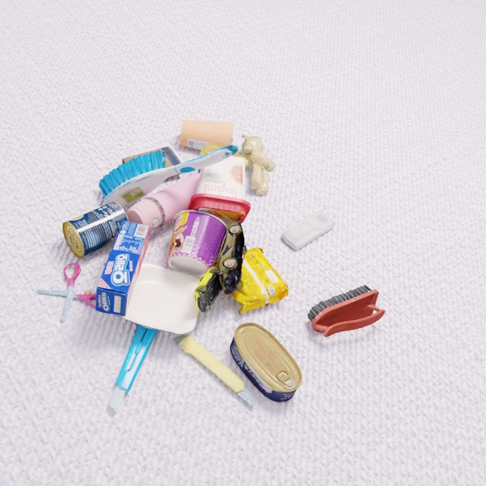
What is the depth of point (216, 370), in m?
1.059
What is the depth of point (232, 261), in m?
1.133
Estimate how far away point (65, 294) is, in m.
1.123
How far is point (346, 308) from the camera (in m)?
1.125
